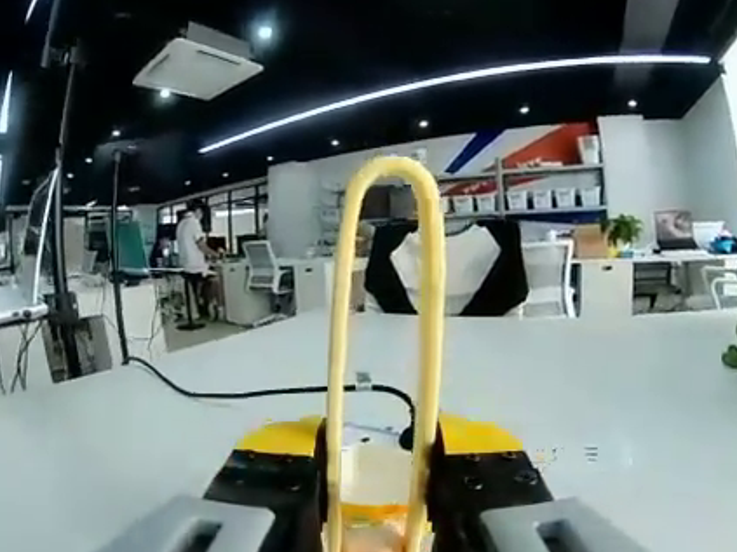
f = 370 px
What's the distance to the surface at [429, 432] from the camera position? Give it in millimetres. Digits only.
89

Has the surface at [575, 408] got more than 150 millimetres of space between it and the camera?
Yep

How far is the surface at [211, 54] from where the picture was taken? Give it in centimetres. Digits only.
236.1

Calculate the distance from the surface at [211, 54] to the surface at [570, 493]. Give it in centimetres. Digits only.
322.1

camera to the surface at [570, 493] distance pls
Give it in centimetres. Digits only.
21.6

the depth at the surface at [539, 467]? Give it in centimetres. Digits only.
26.2

